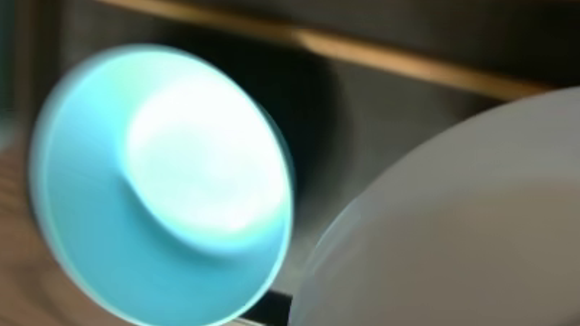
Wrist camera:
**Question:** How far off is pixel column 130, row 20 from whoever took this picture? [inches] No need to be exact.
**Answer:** about 9 in

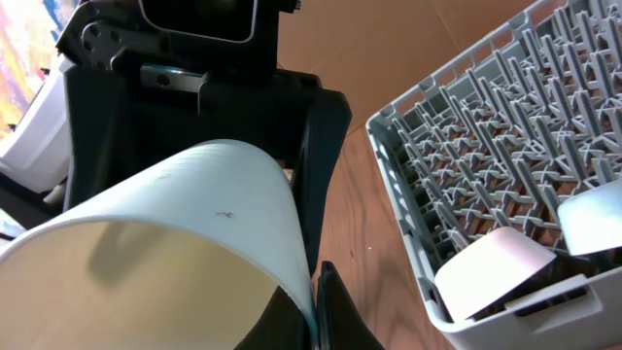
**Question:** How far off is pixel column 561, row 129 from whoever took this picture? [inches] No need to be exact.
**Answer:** about 18 in

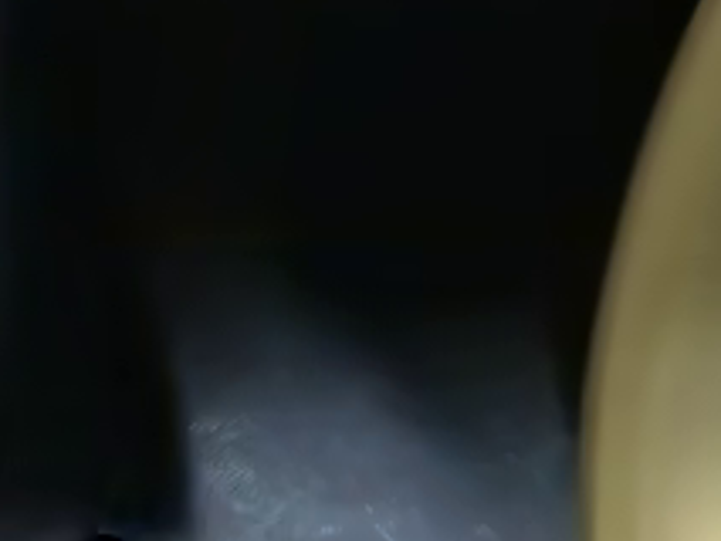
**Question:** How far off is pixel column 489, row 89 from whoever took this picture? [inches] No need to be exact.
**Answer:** about 4 in

